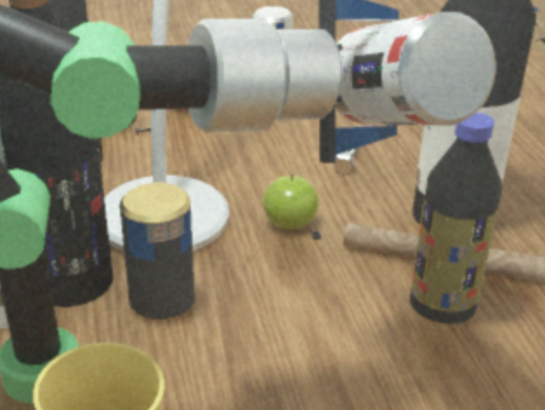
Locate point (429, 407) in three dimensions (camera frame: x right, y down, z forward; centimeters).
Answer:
(13.1, 17.1, 70.3)

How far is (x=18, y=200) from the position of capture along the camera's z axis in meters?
0.597

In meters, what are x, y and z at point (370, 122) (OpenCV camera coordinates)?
(0.073, -0.062, 0.633)

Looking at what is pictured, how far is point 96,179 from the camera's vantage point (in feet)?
2.473

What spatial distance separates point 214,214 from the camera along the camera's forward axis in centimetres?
91.2

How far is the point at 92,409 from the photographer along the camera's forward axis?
2.008 feet

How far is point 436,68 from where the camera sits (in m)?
0.554

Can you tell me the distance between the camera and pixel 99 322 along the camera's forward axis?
0.780 metres

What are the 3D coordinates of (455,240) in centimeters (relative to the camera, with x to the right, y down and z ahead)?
(15.9, 3.2, 74.3)

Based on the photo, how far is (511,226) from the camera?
0.935 metres

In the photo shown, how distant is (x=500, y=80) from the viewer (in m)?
0.818

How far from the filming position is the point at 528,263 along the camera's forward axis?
84.0 cm
